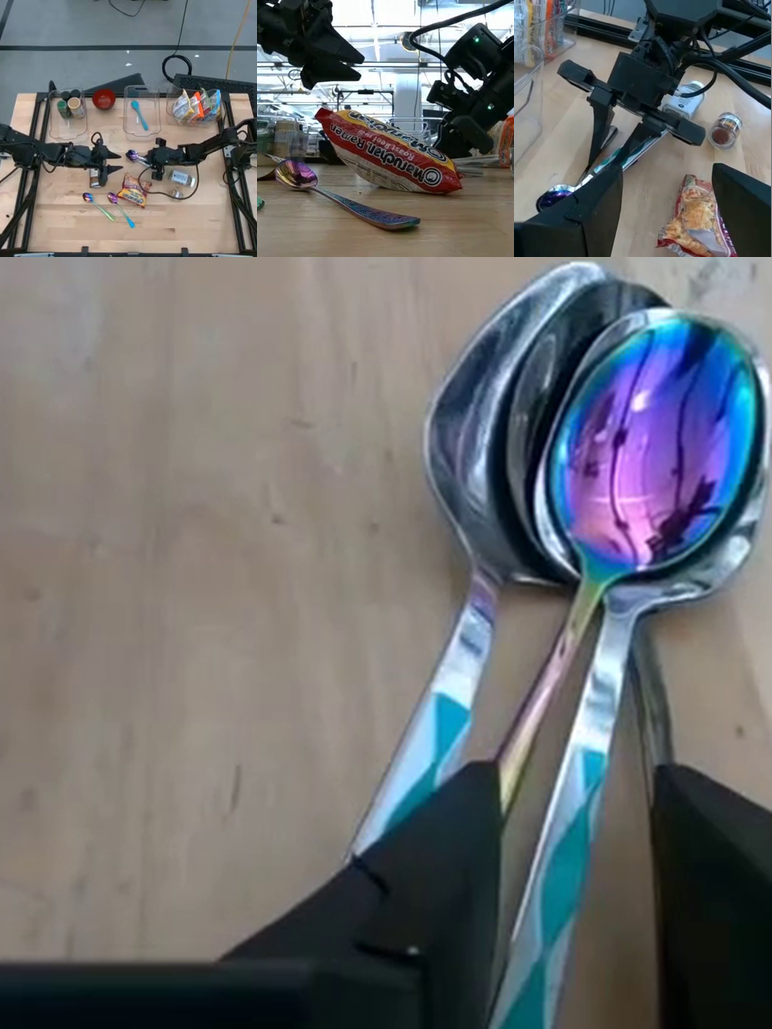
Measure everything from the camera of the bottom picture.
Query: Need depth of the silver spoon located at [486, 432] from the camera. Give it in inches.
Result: 4.0 inches.
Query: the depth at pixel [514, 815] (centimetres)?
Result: 9.4 centimetres.
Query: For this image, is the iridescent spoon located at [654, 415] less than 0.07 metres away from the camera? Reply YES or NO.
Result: NO.
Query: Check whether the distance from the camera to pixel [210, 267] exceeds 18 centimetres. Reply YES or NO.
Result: NO.
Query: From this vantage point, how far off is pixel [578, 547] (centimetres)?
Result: 10.1 centimetres.
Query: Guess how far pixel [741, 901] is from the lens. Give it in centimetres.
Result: 7.2 centimetres.
